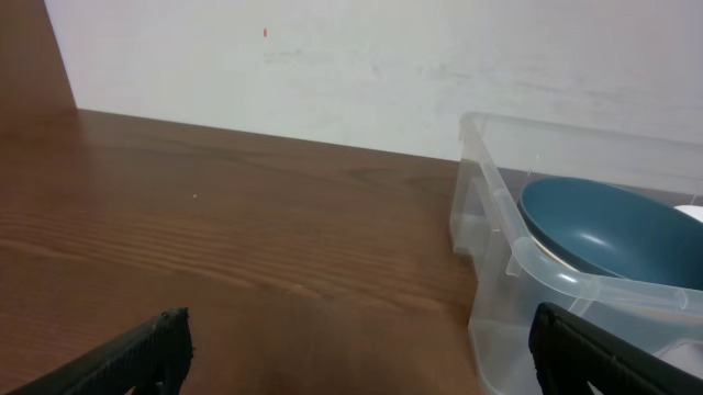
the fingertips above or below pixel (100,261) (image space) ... below
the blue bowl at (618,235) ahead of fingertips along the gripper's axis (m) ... 0.23
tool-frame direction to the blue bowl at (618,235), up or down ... down
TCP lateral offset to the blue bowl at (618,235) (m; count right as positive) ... 0.27
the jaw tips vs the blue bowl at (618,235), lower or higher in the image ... lower
